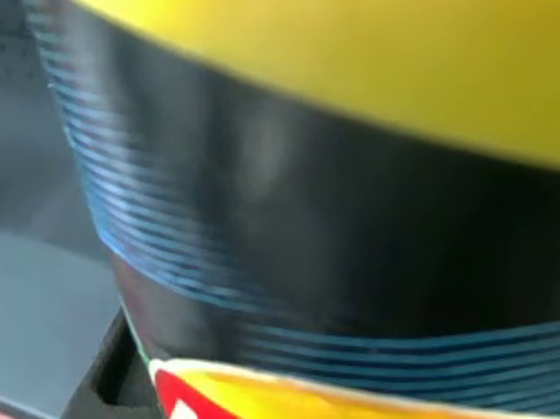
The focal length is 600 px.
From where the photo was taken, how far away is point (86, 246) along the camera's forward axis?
0.465m

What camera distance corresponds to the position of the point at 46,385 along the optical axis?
14.67 inches

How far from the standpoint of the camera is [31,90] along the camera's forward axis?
1.967ft

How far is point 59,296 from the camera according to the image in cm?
42.7

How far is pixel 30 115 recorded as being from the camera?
58.1cm
